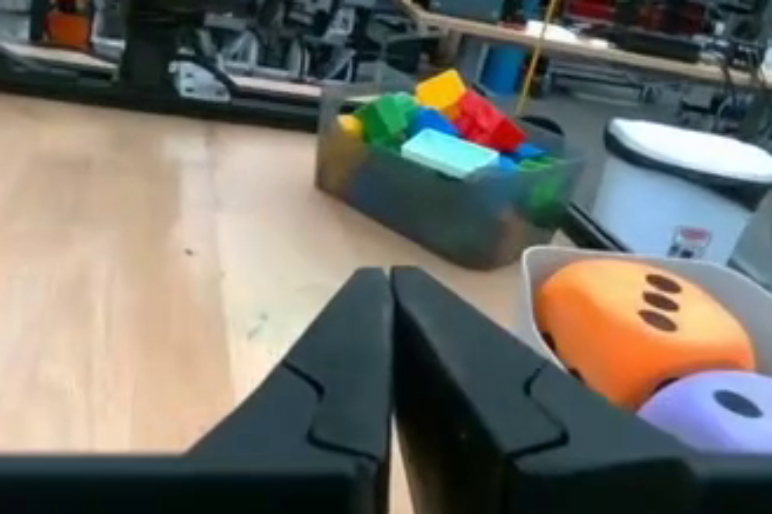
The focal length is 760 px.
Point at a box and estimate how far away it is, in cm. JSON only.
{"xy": [477, 219], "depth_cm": 54.4}
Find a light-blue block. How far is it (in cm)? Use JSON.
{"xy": [456, 158], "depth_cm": 55.0}
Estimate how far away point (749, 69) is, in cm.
255.1
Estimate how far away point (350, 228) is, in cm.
57.6
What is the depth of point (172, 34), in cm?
72.6
